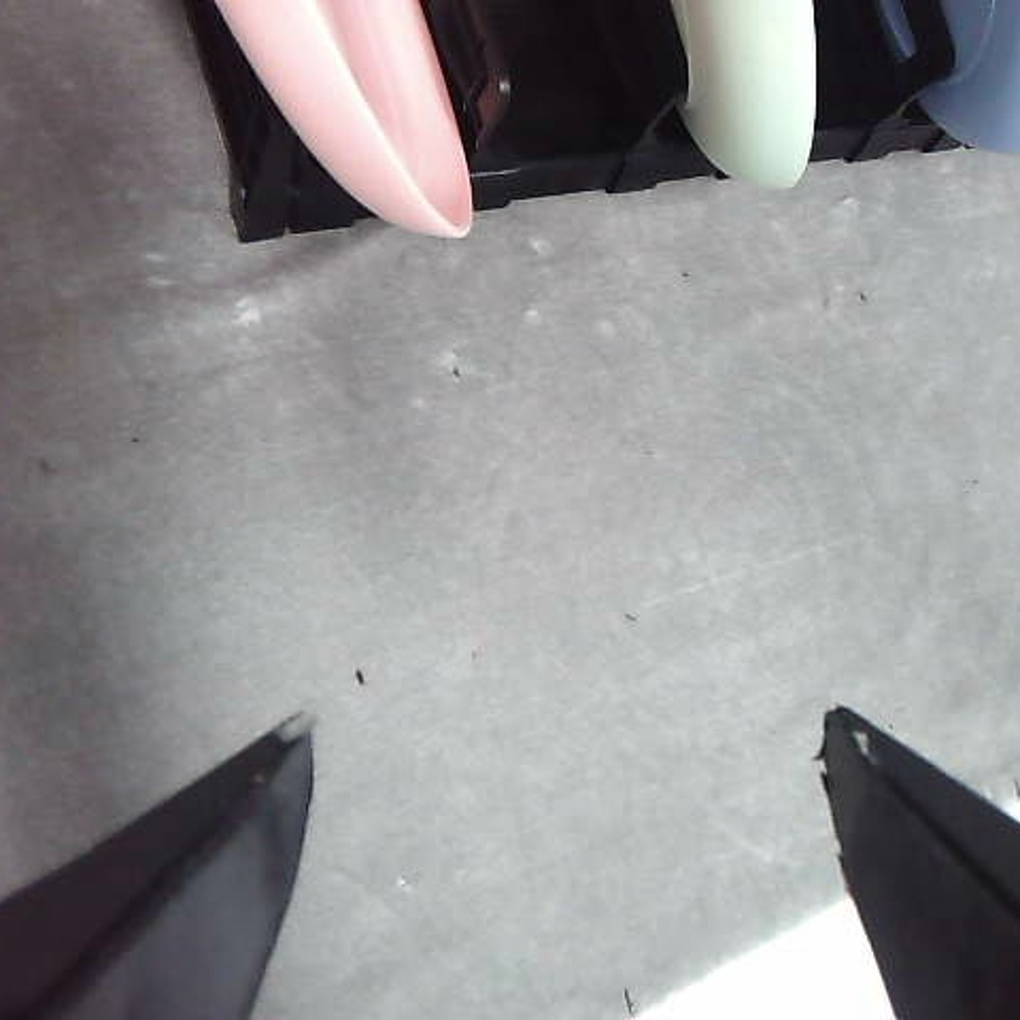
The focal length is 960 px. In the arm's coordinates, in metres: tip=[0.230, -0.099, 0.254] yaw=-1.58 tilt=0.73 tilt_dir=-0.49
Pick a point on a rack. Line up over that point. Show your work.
Rack: at (555, 109)
Where the gripper would land: (317, 770)
Offset right in the image ≈ 0.076 m
Offset up in the image ≈ 0.265 m
Image right, in the arm's axes = (cos(yaw), sin(yaw)) = (cos(-1.58), sin(-1.58)) = (-0.009, -1.000)
Image up, in the arm's axes = (-sin(yaw), cos(yaw)) = (1.000, -0.009)
Move = offset right * image right + offset up * image up = 0.076 * (-0.009, -1.000) + 0.265 * (1.000, -0.009) = (0.264, -0.078) m
New position = tip + move = (0.230, -0.099) + (0.264, -0.078) = (0.494, -0.177) m
Distance to move = sqrt(0.264^2 + (-0.078)^2) = 0.275 m
Lined up already (within 0.02 m)? 0.275 >= 0.02, so no
